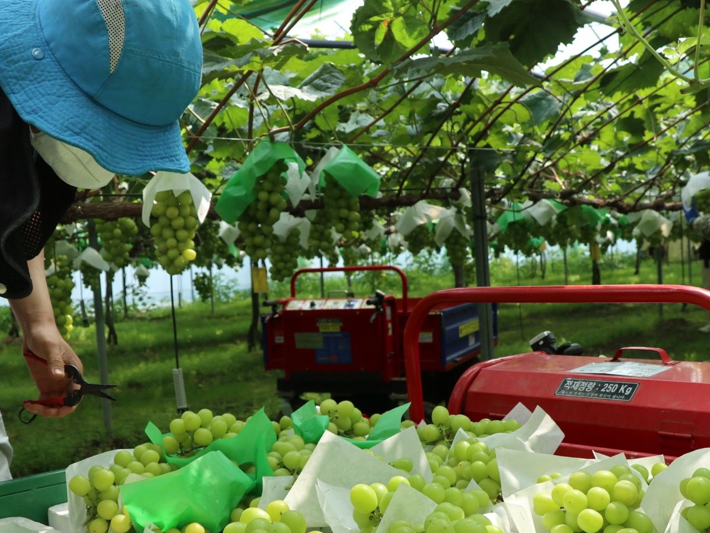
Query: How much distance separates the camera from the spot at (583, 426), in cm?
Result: Around 202.3 cm
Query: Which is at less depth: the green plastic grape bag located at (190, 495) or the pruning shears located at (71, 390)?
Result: The green plastic grape bag
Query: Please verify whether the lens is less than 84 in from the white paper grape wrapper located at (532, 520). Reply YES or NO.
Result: YES
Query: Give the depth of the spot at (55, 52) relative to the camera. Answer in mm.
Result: Around 1279 mm
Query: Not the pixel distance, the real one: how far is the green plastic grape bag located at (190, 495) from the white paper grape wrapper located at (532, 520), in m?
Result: Around 0.427 m
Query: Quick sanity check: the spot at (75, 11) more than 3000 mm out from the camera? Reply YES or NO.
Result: NO
